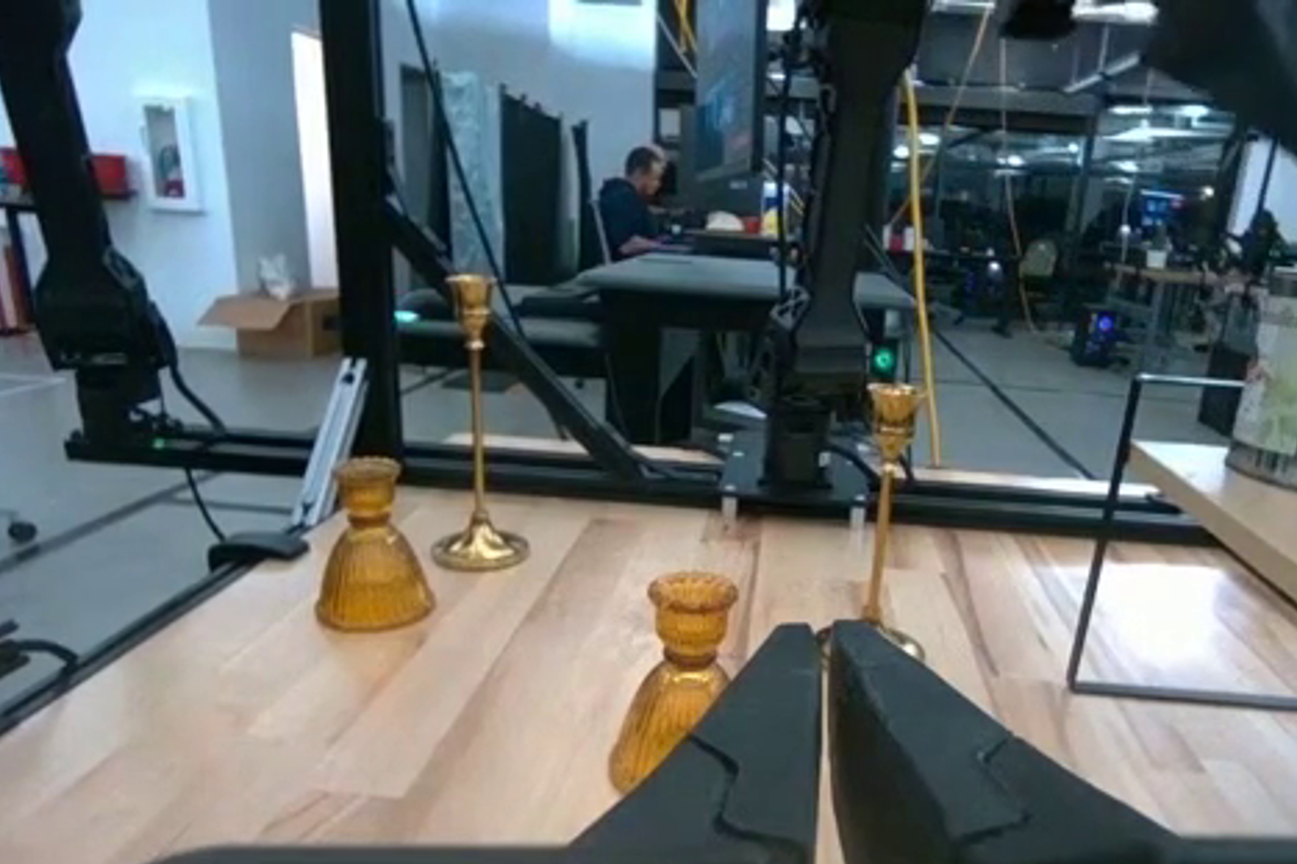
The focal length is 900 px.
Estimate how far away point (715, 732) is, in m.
0.075
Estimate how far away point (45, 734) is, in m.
0.409
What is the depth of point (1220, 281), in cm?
522.7
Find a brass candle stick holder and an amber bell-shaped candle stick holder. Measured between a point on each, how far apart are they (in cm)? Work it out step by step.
Brass candle stick holder: at (892, 398), depth: about 47.5 cm
Amber bell-shaped candle stick holder: at (373, 582), depth: about 53.2 cm
Difference in the image plane: about 31.4 cm
Depth difference = 53.2 - 47.5 = 5.7 cm
Distance = sqrt(difference in the image plane^2 + depth difference^2) = sqrt(31.4^2 + 5.7^2) = 31.9 cm
